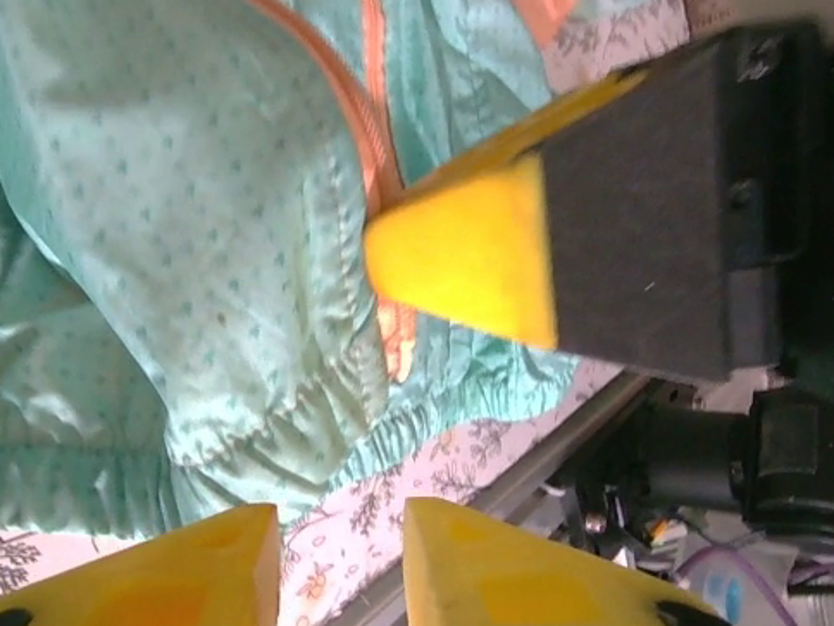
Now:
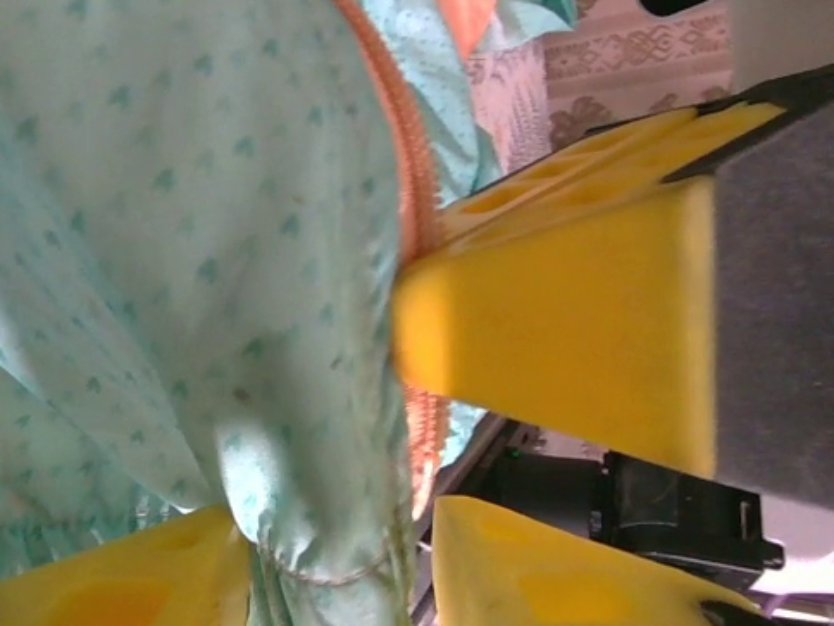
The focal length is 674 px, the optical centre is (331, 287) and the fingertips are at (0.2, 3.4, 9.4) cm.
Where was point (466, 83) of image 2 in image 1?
[546, 59]
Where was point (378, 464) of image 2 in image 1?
[336, 346]
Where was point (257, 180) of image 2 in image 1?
[240, 186]
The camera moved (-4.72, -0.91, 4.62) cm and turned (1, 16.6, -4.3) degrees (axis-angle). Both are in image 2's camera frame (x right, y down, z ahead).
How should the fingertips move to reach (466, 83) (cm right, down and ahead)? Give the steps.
In image 1: (546, 59)
Lens distortion: small
With the camera's turn undone = (546, 59) rotated by (-1, -16.6, 4.3) degrees = (358, 92)
Parallax in x = 358 - 466 = -108 px
Pixels from centre = 358 - 331 = 27 px
Depth = (focal length · move right - pixels from centre · move ahead) / parallax = (674 · (-4.72) - 27 · 4.62) / (-108) = (-3181.28 - 124.74) / (-108) = -3306.02 / (-108) = 30.6 cm
Right of the camera = (x - centre x) · depth / focal length = (466 - 331) · 30.6 / 674 = 6.1 cm
Down from the camera = (y - centre y) · depth / focal length = (83 - 287) · 30.6 / 674 = -9.3 cm
Offset = (right, down, depth) - fingertips = (6.1, -9.3, 30.6) - (0.2, 3.4, 9.4) = (5.9, -12.7, 21.2) cm
Between the fingers? no
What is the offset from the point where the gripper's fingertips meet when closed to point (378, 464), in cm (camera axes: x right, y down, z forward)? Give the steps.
In image 1: (336, 346)
Lens distortion: small
With the camera's turn undone = (336, 346) rotated by (-1, -16.6, 4.3) degrees = (130, 353)
Parallax in x = 130 - 378 = -248 px
Pixels from centre = 130 - 331 = -201 px
Depth = (focal length · move right - pixels from centre · move ahead) / parallax = (674 · (-4.72) - (-201) · 4.62) / (-248) = (-3181.28 - (-928.62)) / (-248) = -2252.66 / (-248) = 9.1 cm
Right of the camera = (x - centre x) · depth / focal length = (378 - 331) · 9.1 / 674 = 0.6 cm
Down from the camera = (y - centre y) · depth / focal length = (464 - 287) · 9.1 / 674 = 2.4 cm
Offset = (right, down, depth) - fingertips = (0.6, 2.4, 9.1) - (0.2, 3.4, 9.4) = (0.4, -1.0, -0.3) cm
Between the fingers? maybe
